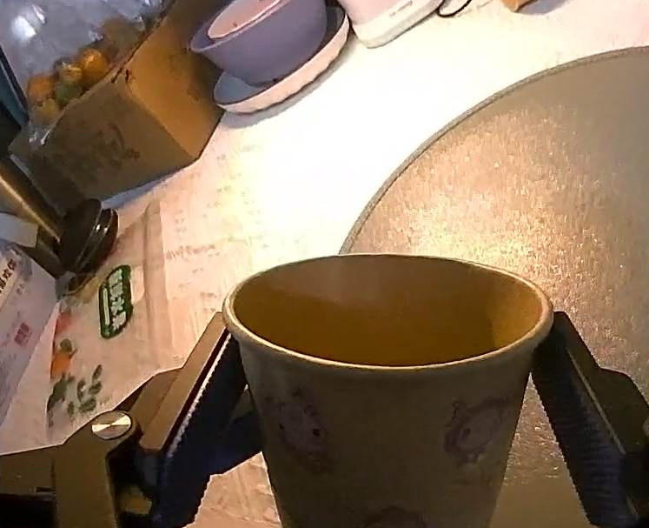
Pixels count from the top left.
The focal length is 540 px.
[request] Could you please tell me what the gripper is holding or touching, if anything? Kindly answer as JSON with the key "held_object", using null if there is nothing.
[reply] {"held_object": "paper cup"}
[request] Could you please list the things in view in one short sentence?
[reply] There is a paper cup, a gripper, a round grey surface, a cardboard box, round orange and green items in clear plastic, stacked bowls, a plastic bag with a green label, and a black-lidded container.
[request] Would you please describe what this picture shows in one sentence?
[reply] A gripper holds a paper cup with faded printed pictures above a pale table, with a round grey surface to the right and a cardboard box, bowls and other items in the background.
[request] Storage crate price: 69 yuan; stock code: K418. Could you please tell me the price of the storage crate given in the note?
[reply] 69 yuan
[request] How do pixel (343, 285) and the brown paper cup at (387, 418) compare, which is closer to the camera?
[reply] The brown paper cup at (387, 418).
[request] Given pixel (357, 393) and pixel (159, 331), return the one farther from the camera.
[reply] Pixel (159, 331).
